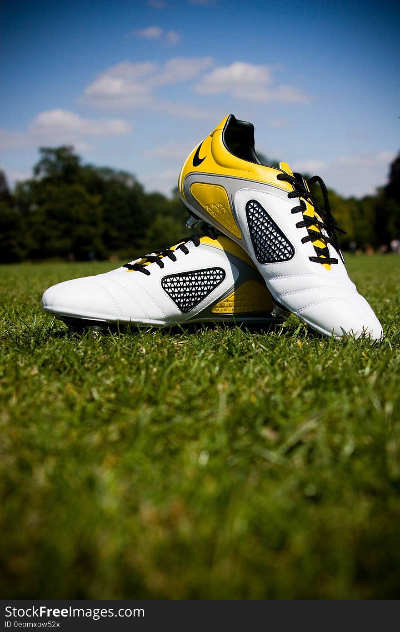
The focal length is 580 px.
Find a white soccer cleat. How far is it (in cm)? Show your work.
Position in the image: (168, 288)
Edges: (42, 301), (262, 278)
Size in pixels = sqrt((262 - 42)^2 + (301 - 278)^2) = 221 px
Real size ≈ 26.0 cm
Depth = focal length * real size / size in pixels = 580 * 26.0 / 221 = 68.2 cm
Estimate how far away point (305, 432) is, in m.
0.414
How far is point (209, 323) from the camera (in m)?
0.727
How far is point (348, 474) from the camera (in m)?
0.378
